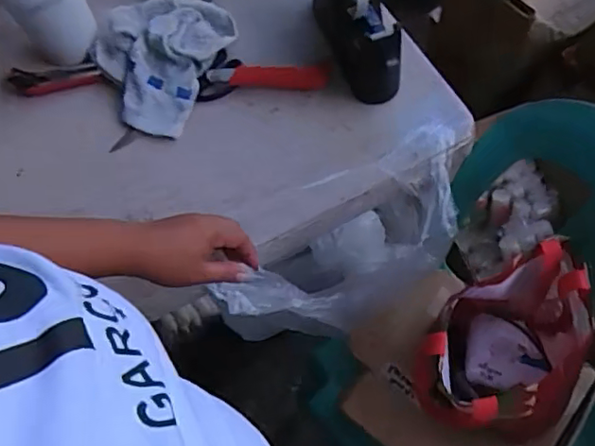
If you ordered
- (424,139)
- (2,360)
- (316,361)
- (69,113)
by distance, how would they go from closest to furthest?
(2,360) → (424,139) → (69,113) → (316,361)

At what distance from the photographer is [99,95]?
72.6 centimetres

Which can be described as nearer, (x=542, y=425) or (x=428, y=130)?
(x=428, y=130)

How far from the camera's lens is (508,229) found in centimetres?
115.3

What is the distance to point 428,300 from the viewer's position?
0.857 m

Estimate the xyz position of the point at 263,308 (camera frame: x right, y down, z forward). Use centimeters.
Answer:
(-3.6, 9.4, 63.1)

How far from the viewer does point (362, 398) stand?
79.2 cm

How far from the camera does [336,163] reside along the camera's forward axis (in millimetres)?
660

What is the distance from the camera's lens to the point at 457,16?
4.492 ft

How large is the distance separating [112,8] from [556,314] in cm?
70.8

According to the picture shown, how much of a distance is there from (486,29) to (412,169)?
81.4 centimetres

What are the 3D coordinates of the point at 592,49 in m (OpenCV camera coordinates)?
(0.625, -0.368, 1.172)

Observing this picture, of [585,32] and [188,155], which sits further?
[585,32]

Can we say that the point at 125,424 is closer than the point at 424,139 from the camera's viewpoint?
Yes

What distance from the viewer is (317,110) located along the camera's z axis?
699 mm

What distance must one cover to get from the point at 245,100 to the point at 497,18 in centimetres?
80.8

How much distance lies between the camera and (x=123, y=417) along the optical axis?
0.213m

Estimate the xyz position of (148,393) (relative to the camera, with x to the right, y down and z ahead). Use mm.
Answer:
(-58, 67, 230)

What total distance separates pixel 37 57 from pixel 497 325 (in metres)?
0.672

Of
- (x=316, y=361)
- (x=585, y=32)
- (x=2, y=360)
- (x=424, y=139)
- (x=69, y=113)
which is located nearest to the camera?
(x=2, y=360)

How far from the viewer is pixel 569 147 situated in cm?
67.8

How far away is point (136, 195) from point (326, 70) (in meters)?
0.272

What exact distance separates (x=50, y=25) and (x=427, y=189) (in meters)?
0.466
